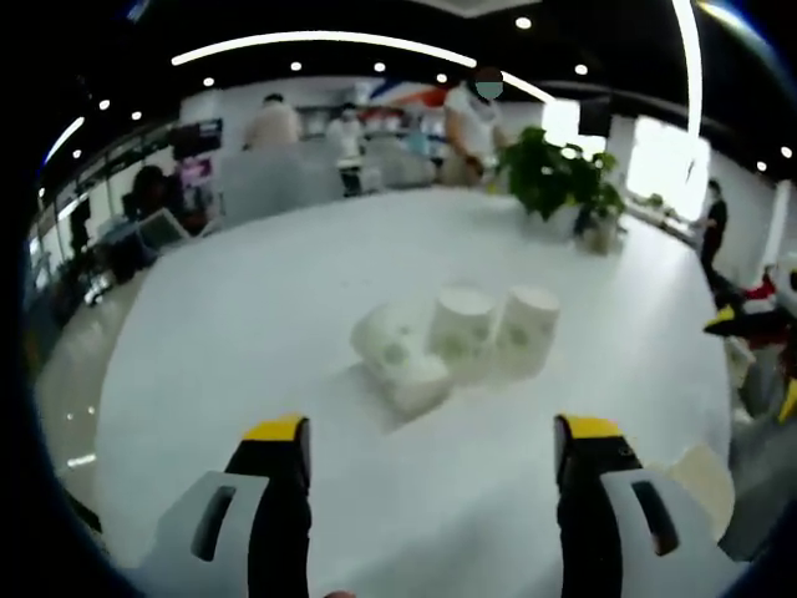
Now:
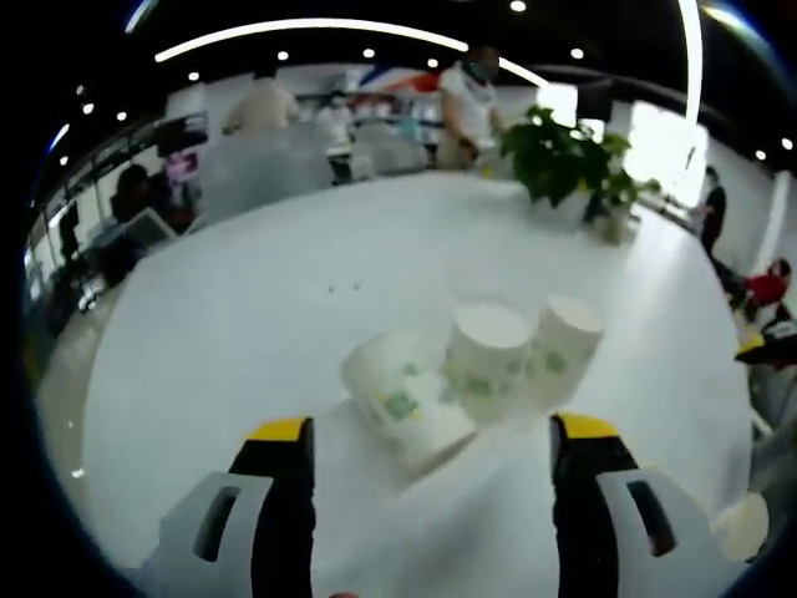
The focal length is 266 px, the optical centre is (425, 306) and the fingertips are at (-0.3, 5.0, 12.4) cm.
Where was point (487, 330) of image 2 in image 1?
[478, 320]
